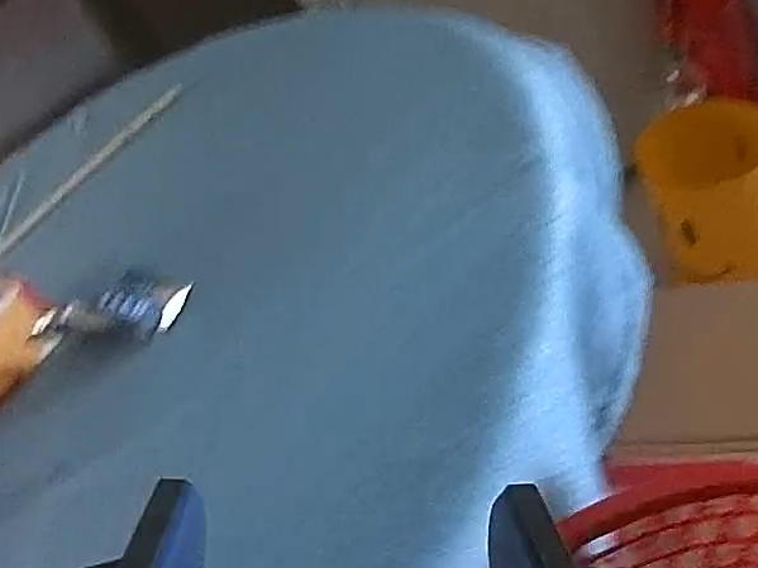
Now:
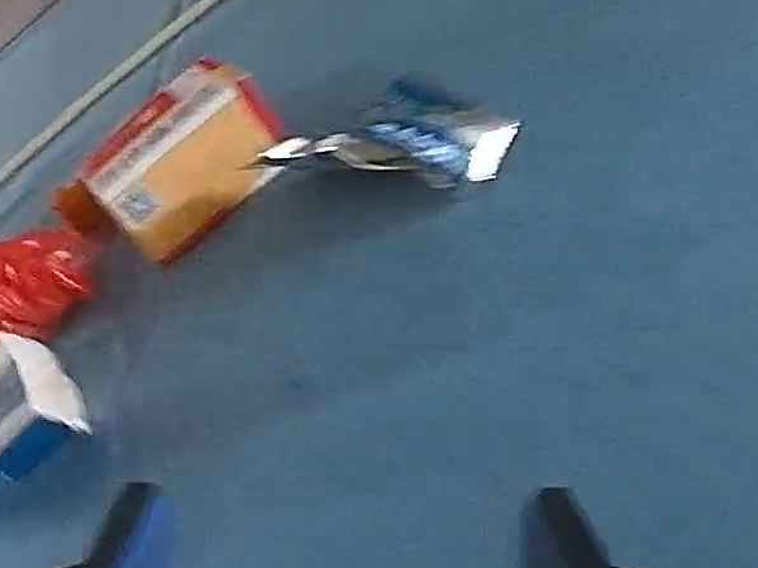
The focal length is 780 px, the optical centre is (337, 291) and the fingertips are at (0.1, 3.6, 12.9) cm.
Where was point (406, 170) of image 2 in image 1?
[119, 328]
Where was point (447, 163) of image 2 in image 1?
[144, 320]
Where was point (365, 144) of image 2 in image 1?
[90, 312]
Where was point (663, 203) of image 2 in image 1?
[273, 317]
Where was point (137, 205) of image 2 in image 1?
out of view
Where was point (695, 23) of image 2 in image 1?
[318, 196]
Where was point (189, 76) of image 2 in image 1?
out of view
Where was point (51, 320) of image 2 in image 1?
out of view
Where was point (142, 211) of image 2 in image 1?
out of view
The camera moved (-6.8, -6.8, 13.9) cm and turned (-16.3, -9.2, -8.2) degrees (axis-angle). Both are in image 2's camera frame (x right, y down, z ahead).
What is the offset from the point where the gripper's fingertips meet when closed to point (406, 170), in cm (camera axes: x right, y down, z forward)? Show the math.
Same point in image 1: (119, 328)
Lens distortion: small
Corrected for the turn = (119, 328) rotated by (16.3, 9.2, 8.2) degrees = (258, 82)
Disparity in x = 258 - 406 = -148 px
Pixels from centre = 258 - 337 = -79 px
Depth = (focal length * move right - pixels from centre * move ahead) / disparity = (780 * (-6.8) - (-79) * 13.9) / (-148) = (-5304 - (-1098.1)) / (-148) = -4205.9 / (-148) = 28.4 cm
Right of the camera = (x - centre x) * depth / focal length = (406 - 337) * 28.4 / 780 = 2.5 cm
Down from the camera = (y - centre y) * depth / focal length = (170 - 291) * 28.4 / 780 = -4.4 cm
Offset = (right, down, depth) - fingertips = (2.5, -4.4, 28.4) - (0.1, 3.6, 12.9) = (2.4, -8.0, 15.5) cm
Would closing now pinch that exact spot? no
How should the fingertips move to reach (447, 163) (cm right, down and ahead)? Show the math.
Same point in image 1: (144, 320)
Lens distortion: small
Corrected for the turn = (144, 320) rotated by (16.3, 9.2, 8.2) degrees = (283, 77)
Disparity in x = 283 - 447 = -164 px
Pixels from centre = 283 - 337 = -54 px
Depth = (focal length * move right - pixels from centre * move ahead) / disparity = (780 * (-6.8) - (-54) * 13.9) / (-164) = (-5304 - (-750.6)) / (-164) = -4553.4 / (-164) = 27.8 cm
Right of the camera = (x - centre x) * depth / focal length = (447 - 337) * 27.8 / 780 = 3.9 cm
Down from the camera = (y - centre y) * depth / focal length = (163 - 291) * 27.8 / 780 = -4.6 cm
Offset = (right, down, depth) - fingertips = (3.9, -4.6, 27.8) - (0.1, 3.6, 12.9) = (3.8, -8.2, 14.9) cm
Would closing now pinch that exact spot? no
